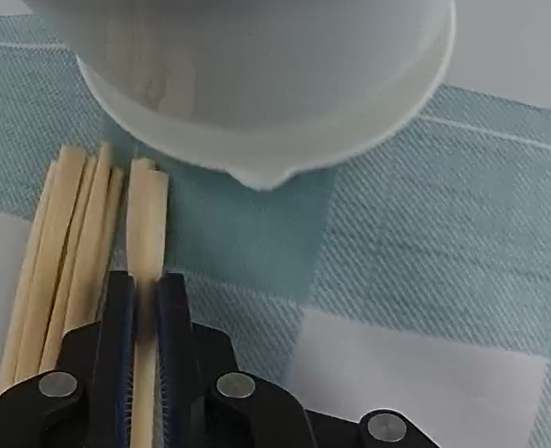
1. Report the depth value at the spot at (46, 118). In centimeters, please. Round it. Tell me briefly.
In this image, the depth of the spot at (46, 118) is roughly 14 centimeters.
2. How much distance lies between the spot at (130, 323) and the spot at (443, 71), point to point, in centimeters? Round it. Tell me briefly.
Between the spot at (130, 323) and the spot at (443, 71), the distance is 11 centimeters.
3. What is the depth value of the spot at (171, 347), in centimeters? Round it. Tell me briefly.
The range from the camera to the spot at (171, 347) is 9 centimeters.
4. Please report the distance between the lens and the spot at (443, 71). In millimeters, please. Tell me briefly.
Seen from the camera, the spot at (443, 71) lies at a depth of 139 millimeters.
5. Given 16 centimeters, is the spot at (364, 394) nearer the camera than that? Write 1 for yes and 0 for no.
1
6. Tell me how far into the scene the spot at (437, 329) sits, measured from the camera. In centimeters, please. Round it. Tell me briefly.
From where the picture was taken, the spot at (437, 329) is about 13 centimeters away.
